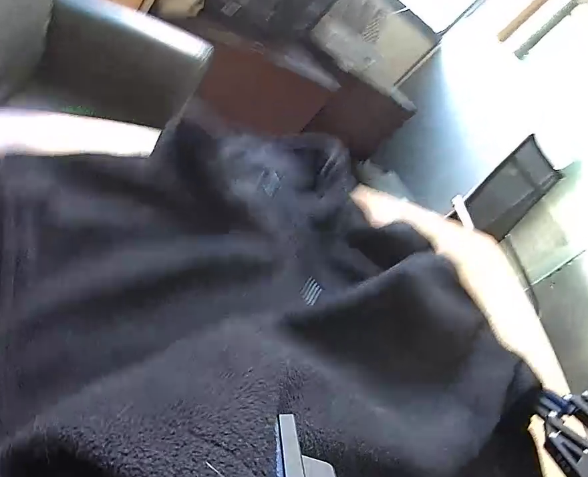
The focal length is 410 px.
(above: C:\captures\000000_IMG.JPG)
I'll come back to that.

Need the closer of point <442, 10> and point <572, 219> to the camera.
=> point <572, 219>
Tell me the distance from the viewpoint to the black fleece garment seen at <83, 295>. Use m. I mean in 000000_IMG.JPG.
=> about 0.18 m
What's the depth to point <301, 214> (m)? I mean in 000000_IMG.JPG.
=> about 0.35 m
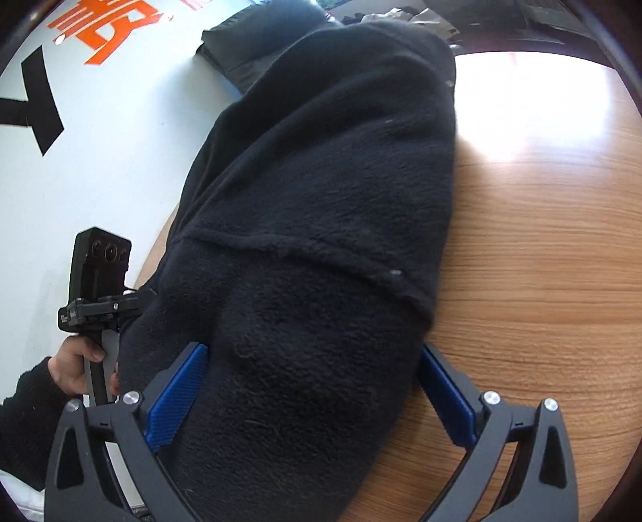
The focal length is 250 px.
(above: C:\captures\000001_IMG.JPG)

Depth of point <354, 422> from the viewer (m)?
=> about 0.07 m
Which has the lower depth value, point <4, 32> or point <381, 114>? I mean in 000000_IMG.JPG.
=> point <4, 32>
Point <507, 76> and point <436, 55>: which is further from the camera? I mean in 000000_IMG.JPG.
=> point <436, 55>
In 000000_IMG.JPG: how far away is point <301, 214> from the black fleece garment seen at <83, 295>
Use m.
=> about 0.20 m
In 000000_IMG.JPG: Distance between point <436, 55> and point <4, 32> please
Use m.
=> about 2.08 m
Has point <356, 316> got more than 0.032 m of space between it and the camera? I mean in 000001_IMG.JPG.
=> yes
